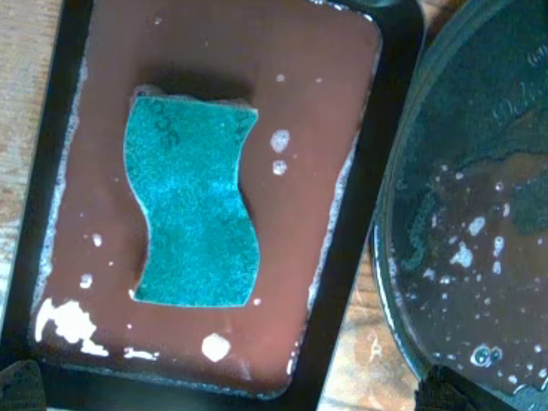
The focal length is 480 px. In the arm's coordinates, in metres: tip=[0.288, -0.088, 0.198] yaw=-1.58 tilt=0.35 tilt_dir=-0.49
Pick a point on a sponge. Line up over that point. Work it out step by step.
Sponge: pixel (196, 195)
Going straight down, the gripper lands at: (176, 232)
Gap right in the picture ≈ 0.011 m
Gap up in the picture ≈ 0.022 m
Picture right, in the arm's axes = (cos(yaw), sin(yaw)) = (cos(-1.58), sin(-1.58)) = (-0.009, -1.000)
Picture up, in the arm's axes = (-sin(yaw), cos(yaw)) = (1.000, -0.009)
Move = gap right × picture right + gap up × picture up = 0.011 × (-0.009, -1.000) + 0.022 × (1.000, -0.009) = (0.022, -0.011) m
New position = tip + move = (0.288, -0.088) + (0.022, -0.011) = (0.310, -0.099) m
Length of the move = √(0.022² + (-0.011)²) = 0.025 m
Already lined up (within 0.02 m)? 0.025 ≥ 0.02, so no
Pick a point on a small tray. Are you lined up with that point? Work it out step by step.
Small tray: pixel (58, 218)
Going straight down, the gripper lands at: (176, 232)
Gap right in the picture ≈ -0.068 m
Gap up in the picture ≈ 0.005 m
Picture right, in the arm's axes = (cos(yaw), sin(yaw)) = (cos(-1.58), sin(-1.58)) = (-0.009, -1.000)
Picture up, in the arm's axes = (-sin(yaw), cos(yaw)) = (1.000, -0.009)
Move = gap right × picture right + gap up × picture up = -0.068 × (-0.009, -1.000) + 0.005 × (1.000, -0.009) = (0.006, 0.068) m
New position = tip + move = (0.288, -0.088) + (0.006, 0.068) = (0.294, -0.020) m
Length of the move = √(0.006² + 0.068²) = 0.068 m
Lined up (within 0.02 m)? 0.068 ≥ 0.02, so no
